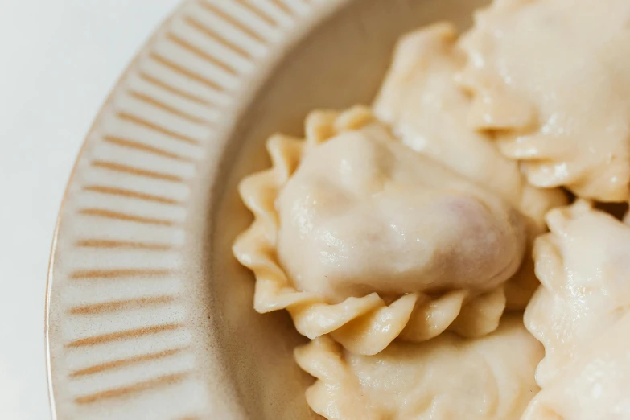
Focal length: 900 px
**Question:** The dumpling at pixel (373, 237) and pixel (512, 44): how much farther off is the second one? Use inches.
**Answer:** 1.4 inches.

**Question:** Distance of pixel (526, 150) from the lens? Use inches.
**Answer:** 9.2 inches.

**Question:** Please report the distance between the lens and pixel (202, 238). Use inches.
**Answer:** 8.6 inches.

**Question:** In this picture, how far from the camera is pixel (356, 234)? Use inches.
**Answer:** 8.2 inches.

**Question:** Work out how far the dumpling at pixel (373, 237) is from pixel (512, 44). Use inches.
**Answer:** 2.9 inches.

